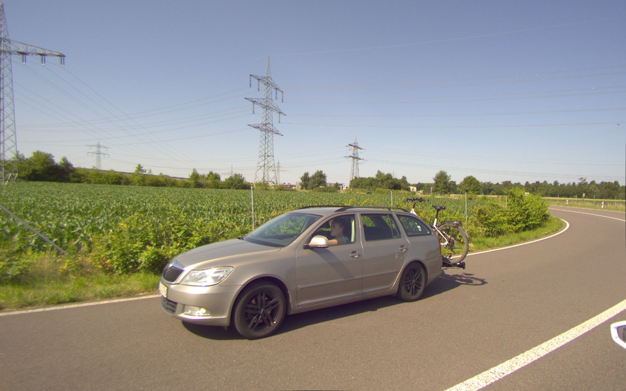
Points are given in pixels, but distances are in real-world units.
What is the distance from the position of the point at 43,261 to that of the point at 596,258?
44.7ft

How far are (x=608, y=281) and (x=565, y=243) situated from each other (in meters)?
7.07

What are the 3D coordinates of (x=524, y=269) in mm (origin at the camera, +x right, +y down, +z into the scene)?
(4789, 1571, 7361)

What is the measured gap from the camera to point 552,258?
344 inches

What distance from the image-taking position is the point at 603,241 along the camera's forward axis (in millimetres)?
12698

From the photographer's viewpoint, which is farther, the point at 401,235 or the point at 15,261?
the point at 15,261

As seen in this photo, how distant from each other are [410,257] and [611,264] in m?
6.77

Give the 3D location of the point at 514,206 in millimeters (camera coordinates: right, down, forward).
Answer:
(11212, 441, 18032)

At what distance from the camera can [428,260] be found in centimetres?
513

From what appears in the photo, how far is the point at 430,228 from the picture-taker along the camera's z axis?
553 cm

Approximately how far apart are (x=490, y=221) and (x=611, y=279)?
27.4 feet

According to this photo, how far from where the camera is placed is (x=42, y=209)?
639 inches

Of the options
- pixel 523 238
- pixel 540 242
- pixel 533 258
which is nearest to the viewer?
pixel 533 258

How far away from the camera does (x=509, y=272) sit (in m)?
6.94

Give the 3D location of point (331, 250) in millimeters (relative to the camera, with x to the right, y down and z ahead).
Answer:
(204, 653, 4161)

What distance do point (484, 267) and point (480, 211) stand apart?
8.31 m

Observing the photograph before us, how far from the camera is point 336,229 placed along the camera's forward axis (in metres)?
6.02

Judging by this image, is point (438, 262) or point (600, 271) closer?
point (438, 262)

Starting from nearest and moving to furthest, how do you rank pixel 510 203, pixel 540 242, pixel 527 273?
pixel 527 273 < pixel 540 242 < pixel 510 203

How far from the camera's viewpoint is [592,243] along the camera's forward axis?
12205 mm

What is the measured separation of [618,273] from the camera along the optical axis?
6984mm

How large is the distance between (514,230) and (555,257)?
30.0ft
